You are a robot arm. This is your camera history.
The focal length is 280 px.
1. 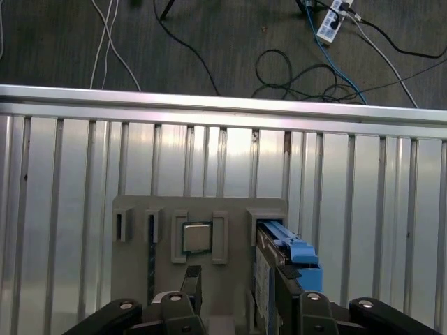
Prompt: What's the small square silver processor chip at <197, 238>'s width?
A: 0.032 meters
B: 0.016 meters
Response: A

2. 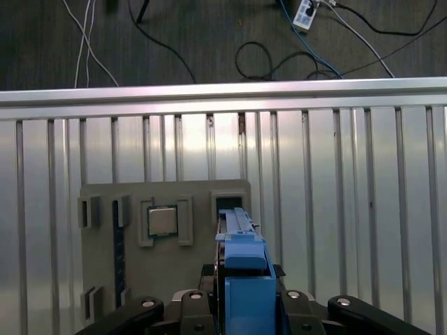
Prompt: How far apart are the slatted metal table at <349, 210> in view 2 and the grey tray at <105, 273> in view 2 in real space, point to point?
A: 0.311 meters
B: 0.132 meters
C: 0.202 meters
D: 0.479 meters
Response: A

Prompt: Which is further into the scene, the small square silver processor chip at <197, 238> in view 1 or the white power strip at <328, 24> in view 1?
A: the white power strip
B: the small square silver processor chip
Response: A

